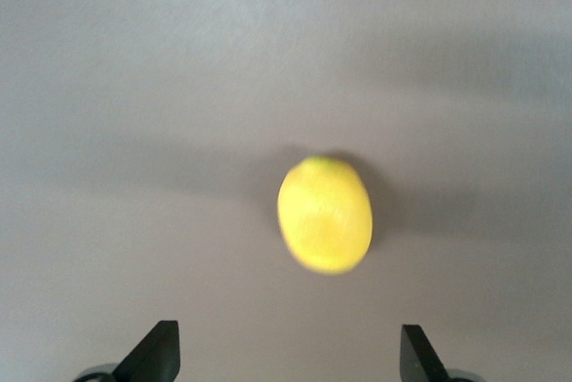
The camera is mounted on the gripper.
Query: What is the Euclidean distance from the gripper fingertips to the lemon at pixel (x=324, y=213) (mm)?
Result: 98mm
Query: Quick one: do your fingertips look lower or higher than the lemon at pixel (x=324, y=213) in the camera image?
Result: lower
